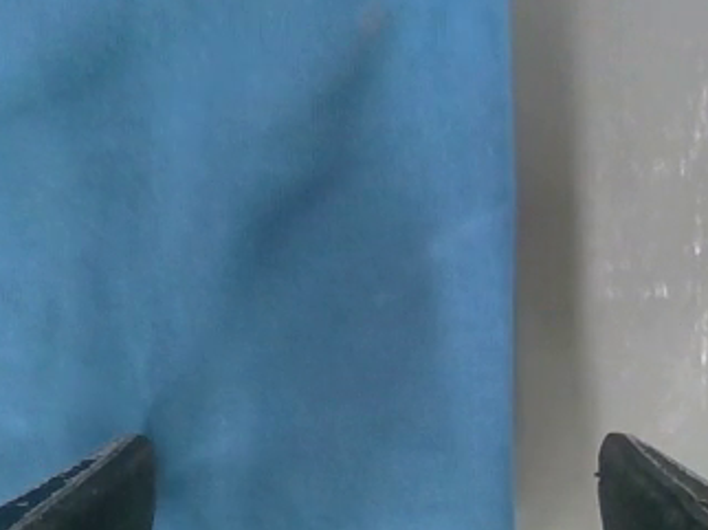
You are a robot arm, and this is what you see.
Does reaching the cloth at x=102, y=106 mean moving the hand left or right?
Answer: left
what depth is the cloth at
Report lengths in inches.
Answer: roughly 5.9 inches
